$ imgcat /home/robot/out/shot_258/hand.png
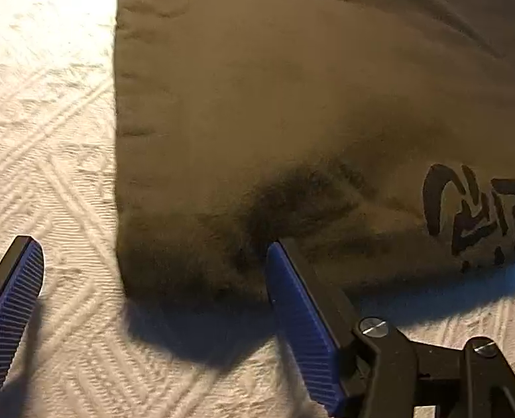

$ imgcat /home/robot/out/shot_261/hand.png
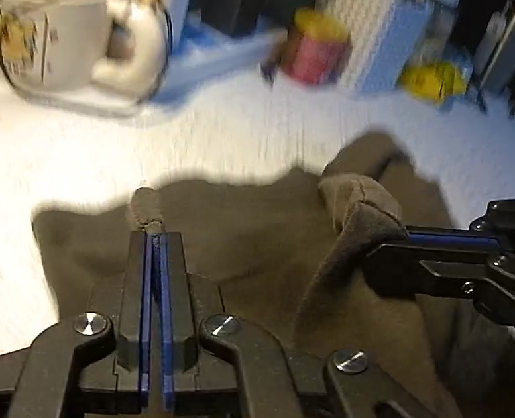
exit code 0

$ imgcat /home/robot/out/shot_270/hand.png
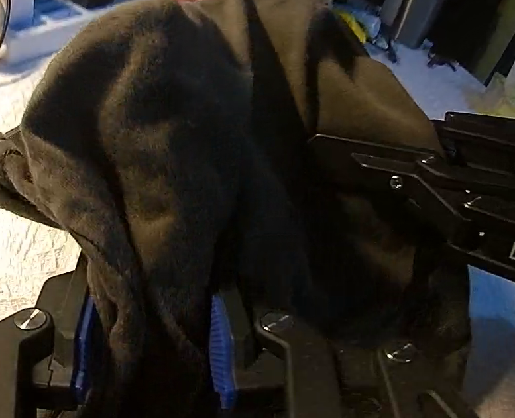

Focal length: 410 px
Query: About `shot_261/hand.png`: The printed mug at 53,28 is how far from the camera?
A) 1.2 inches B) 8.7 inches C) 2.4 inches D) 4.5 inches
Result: B
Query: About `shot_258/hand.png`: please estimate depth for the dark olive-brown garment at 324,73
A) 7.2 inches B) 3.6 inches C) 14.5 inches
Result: A
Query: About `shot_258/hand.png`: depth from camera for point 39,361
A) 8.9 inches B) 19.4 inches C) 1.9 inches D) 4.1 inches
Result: D
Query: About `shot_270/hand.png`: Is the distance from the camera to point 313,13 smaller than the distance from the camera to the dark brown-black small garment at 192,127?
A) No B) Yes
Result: A
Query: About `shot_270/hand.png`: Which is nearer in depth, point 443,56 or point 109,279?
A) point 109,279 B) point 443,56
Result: A
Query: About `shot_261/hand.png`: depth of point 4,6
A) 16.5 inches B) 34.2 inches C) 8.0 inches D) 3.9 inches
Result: C
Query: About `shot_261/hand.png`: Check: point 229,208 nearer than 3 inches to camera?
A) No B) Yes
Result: A
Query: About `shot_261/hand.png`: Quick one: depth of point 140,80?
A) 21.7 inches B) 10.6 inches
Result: B
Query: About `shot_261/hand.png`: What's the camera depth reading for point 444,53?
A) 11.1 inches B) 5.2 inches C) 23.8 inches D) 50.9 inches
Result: C
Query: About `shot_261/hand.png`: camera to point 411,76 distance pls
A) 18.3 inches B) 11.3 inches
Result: A
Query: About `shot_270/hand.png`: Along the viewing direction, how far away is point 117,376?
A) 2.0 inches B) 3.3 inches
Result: B
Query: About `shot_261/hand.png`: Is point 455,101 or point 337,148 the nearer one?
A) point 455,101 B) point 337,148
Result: B
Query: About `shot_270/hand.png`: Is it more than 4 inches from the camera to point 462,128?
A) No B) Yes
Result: B
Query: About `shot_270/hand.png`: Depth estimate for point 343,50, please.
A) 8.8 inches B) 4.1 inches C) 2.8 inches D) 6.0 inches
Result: D
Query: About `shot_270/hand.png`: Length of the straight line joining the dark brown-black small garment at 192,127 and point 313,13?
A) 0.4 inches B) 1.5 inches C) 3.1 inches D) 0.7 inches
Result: C
